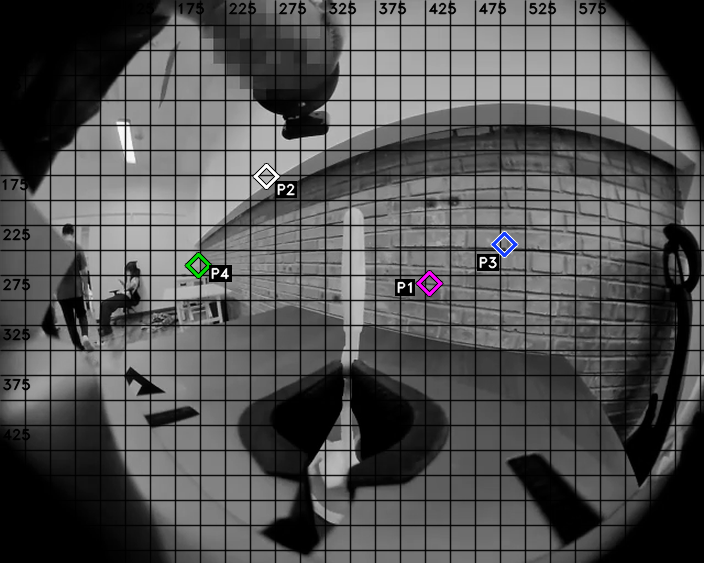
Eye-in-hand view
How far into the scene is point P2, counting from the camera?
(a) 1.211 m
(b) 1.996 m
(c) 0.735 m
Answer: c
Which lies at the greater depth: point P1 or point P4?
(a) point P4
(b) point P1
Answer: a
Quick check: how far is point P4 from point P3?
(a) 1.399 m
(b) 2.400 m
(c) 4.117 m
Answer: c
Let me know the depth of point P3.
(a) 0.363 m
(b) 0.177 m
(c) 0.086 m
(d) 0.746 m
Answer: a
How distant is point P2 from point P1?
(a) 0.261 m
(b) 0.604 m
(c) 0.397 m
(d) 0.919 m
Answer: d
